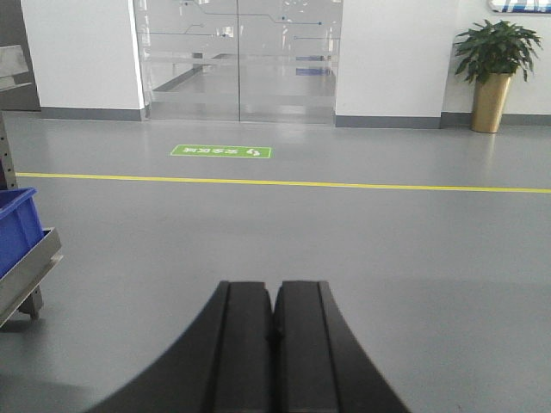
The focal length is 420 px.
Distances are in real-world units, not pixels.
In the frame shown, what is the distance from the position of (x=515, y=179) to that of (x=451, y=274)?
4.333 ft

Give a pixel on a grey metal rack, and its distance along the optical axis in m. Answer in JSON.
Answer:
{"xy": [30, 271], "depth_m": 1.204}

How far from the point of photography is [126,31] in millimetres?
3651

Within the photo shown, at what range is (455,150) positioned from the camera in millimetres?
3227

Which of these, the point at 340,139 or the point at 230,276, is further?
the point at 340,139

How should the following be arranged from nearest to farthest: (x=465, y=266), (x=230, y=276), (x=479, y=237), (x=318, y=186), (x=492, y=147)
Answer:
(x=230, y=276), (x=465, y=266), (x=479, y=237), (x=318, y=186), (x=492, y=147)

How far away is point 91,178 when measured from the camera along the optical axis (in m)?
2.650

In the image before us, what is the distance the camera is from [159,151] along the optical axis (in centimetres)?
315.1

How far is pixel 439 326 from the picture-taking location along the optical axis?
1449mm

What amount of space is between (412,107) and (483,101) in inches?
22.46

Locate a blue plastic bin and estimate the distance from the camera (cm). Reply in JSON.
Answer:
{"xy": [15, 227], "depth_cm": 118.6}

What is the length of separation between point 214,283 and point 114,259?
482 mm

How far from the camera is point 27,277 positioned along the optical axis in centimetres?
118.8

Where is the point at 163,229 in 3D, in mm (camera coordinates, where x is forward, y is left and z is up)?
(2053, 498, -203)

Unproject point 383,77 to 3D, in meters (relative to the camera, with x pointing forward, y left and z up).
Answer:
(3.673, -1.004, 0.949)

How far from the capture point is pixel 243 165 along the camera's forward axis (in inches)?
113.53

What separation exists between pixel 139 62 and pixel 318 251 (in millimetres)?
2727

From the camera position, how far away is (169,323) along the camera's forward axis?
57.17 inches
